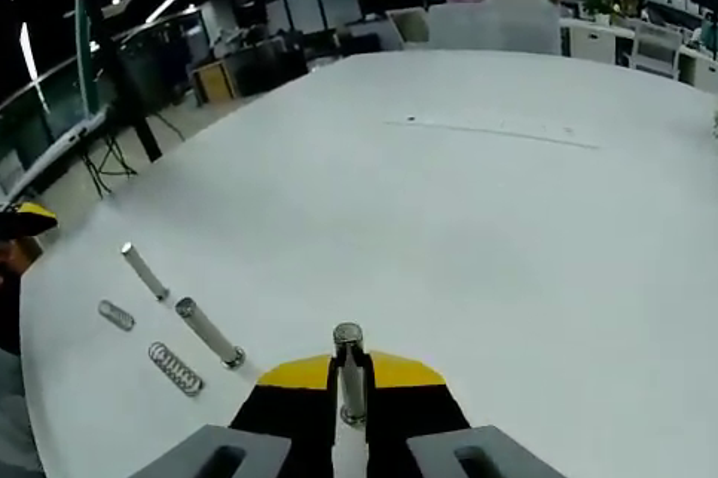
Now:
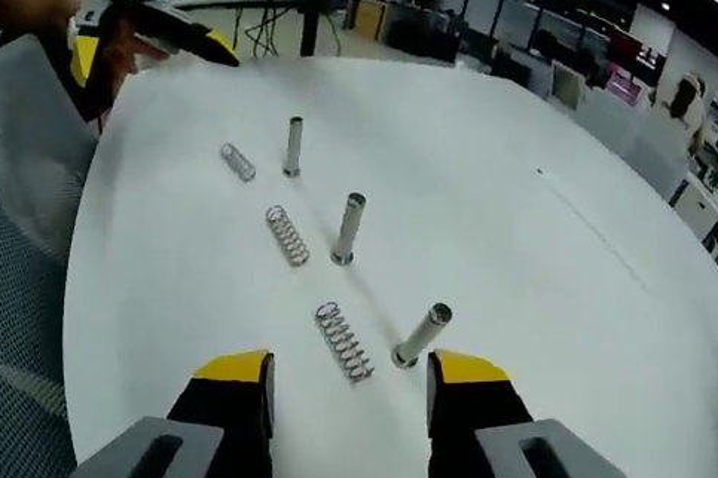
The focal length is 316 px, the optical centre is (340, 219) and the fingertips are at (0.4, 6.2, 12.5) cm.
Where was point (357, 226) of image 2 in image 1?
[213, 327]
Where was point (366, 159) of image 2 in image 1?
[237, 232]
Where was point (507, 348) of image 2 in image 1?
[461, 308]
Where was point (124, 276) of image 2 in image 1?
[83, 474]
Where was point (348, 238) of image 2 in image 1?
[215, 342]
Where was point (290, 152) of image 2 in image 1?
[146, 280]
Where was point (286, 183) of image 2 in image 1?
[161, 310]
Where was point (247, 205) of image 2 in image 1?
[138, 355]
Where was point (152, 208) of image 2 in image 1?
[74, 400]
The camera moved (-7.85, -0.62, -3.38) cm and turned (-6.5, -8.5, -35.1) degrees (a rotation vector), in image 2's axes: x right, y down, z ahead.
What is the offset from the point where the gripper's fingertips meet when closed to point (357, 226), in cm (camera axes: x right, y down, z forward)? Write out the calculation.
Match in image 1: (213, 327)
Lens distortion: too large to triangulate
Depth by eye ≈ 20.7 cm
Right of the camera = (x − centre x) × depth ÷ focal length = (357 − 340) × 20.7 ÷ 316 = 1.1 cm
Down from the camera = (y − centre y) × depth ÷ focal length = (226 − 219) × 20.7 ÷ 316 = 0.5 cm
Offset = (right, down, depth) − fingertips = (1.1, 0.5, 20.7) − (0.4, 6.2, 12.5) = (0.7, -5.7, 8.2) cm
Is that point where the fingertips would close? no
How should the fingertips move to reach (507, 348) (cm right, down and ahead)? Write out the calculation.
Match in image 1: (461, 308)
Lens distortion: too large to triangulate
Depth by eye ≈ 19.2 cm
Right of the camera ≈ 12.2 cm
Down from the camera ≈ 9.4 cm
Offset = (right, down, depth) − fingertips = (12.2, 9.4, 19.2) − (0.4, 6.2, 12.5) = (11.8, 3.2, 6.7) cm
Is that point where the fingertips would close? no
